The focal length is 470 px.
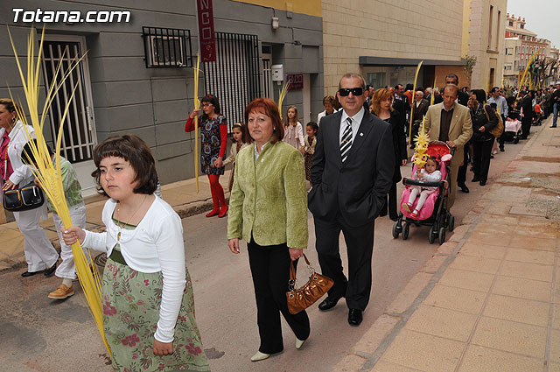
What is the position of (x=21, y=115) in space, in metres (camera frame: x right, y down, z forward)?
(-1.85, -0.51, 3.39)

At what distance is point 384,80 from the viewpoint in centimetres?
2173

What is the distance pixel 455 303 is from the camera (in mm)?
4289

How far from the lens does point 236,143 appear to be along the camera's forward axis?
770cm

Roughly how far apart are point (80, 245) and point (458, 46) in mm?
34198

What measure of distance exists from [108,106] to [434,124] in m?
5.88

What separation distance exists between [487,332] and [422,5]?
78.9 ft

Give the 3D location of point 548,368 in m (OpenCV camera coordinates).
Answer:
(1.83, 1.25, 3.23)

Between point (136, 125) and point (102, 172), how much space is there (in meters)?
7.45

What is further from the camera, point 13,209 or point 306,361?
point 13,209

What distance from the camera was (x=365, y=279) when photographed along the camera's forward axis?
164 inches

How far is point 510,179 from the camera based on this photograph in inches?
405

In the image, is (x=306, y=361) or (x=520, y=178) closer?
(x=306, y=361)

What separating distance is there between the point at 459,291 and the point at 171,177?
7378 millimetres

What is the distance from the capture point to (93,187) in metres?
9.20

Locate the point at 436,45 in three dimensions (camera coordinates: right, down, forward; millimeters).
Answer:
(9188, -8287, 27906)

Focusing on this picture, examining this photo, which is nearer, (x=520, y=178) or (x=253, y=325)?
(x=253, y=325)

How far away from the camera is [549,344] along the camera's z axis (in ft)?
11.7

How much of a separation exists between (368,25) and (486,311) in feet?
55.1

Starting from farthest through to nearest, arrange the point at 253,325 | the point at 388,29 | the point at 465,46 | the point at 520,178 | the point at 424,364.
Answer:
the point at 465,46
the point at 388,29
the point at 520,178
the point at 253,325
the point at 424,364

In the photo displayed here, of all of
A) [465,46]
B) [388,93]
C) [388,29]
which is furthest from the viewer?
[465,46]

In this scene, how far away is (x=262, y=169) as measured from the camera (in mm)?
3393

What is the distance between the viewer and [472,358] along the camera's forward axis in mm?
3398
